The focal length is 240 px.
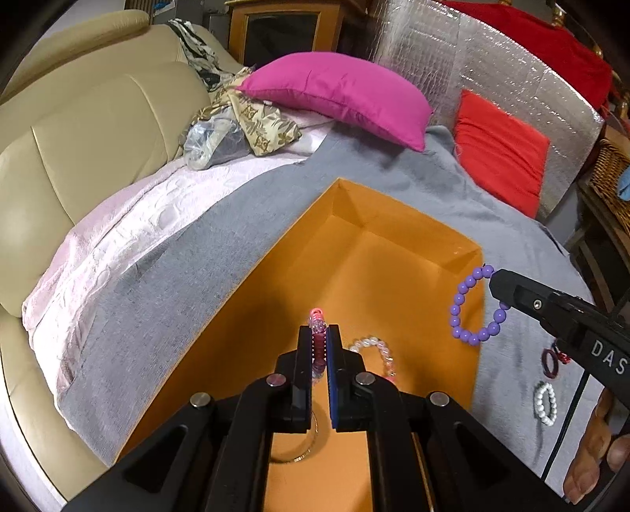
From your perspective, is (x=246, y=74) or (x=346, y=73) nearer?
(x=346, y=73)

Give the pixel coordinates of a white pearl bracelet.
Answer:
[545, 404]

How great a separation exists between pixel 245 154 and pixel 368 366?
18.22 inches

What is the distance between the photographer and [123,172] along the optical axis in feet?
1.028

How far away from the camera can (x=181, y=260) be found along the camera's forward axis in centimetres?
25.4

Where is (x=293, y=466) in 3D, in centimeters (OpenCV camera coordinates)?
(-1.6, 15.3, 14.3)

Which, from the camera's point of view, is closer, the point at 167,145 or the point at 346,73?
the point at 346,73

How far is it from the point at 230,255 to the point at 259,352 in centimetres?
12.1

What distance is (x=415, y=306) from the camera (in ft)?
0.823

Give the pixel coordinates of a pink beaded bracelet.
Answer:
(318, 327)

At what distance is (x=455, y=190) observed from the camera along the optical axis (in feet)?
1.487

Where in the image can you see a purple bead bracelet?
[470,307]

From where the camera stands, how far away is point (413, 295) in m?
0.259

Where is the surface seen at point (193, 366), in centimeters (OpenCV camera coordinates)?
(-8.7, 6.9, 15.0)

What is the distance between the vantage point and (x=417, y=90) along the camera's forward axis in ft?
1.493

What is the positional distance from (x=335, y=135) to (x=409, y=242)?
31.4 centimetres

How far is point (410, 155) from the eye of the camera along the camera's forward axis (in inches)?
17.59

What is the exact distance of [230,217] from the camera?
0.303 m

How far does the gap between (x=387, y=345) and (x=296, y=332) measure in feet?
0.288

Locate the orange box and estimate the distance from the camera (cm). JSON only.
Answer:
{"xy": [393, 268], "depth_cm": 28.1}

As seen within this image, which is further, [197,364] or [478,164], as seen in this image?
[478,164]
